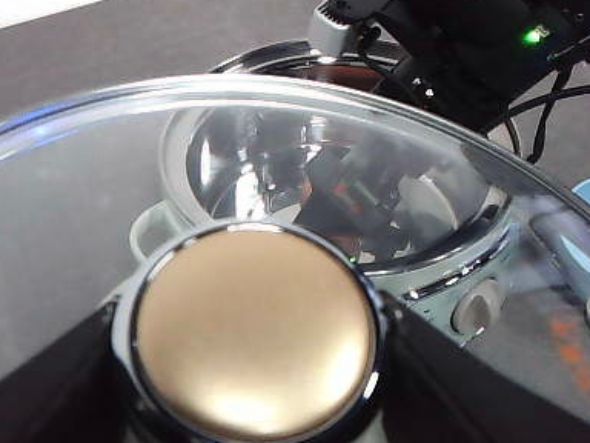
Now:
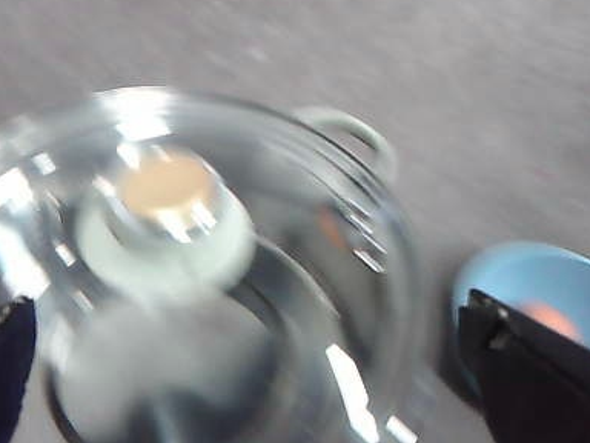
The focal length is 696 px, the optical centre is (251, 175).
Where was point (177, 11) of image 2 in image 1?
hidden
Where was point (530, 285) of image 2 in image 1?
out of view
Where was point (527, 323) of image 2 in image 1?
on the gripper
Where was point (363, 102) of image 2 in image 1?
hidden
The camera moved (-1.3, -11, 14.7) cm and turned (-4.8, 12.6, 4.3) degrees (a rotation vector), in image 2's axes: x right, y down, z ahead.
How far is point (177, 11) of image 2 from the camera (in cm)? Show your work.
Same point in image 1: hidden, so can't triangulate
Estimated depth ~ 66.2 cm
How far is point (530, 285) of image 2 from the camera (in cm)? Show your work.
Same point in image 1: out of view, so can't triangulate
Estimated depth ~ 43.8 cm
